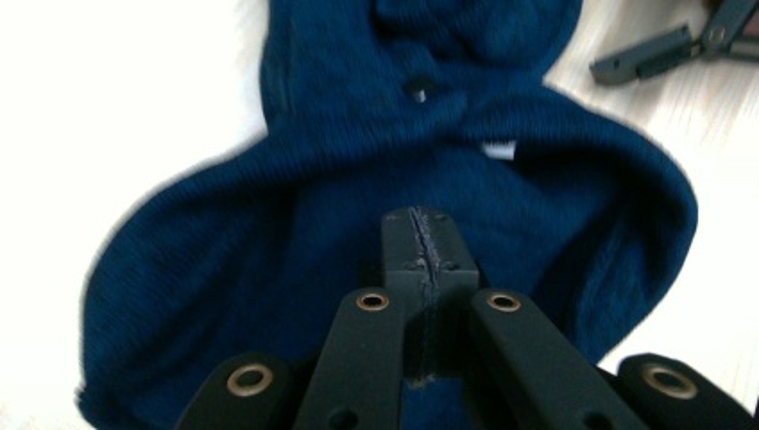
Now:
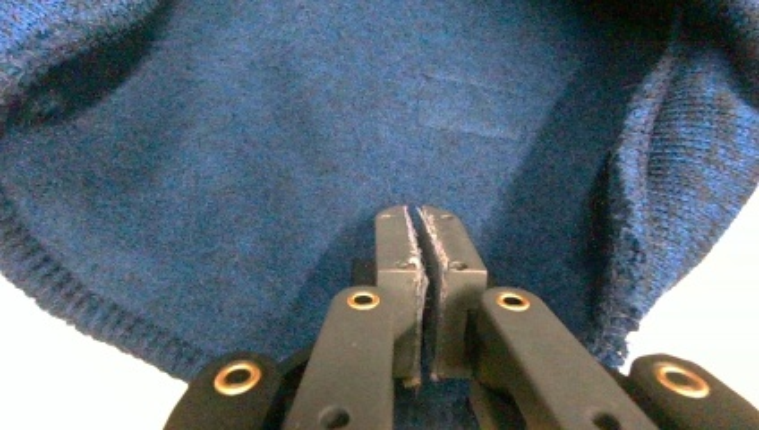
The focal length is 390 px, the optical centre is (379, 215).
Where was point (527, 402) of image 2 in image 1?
on the gripper
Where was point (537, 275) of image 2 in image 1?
hidden
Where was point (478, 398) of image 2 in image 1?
on the gripper
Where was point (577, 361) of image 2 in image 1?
on the gripper
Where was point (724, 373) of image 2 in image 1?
hidden
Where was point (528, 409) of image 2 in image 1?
on the gripper
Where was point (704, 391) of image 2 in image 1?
on the gripper
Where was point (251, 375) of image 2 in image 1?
on the gripper
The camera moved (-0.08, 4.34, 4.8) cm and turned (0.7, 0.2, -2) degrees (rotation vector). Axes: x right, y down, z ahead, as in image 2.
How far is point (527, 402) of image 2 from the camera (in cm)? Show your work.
In image 1: it moves with the camera, so can't triangulate
Depth by eye ≈ 5.4 cm
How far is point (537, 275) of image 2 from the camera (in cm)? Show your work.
In image 1: hidden, so can't triangulate
Depth by eye ≈ 11.3 cm
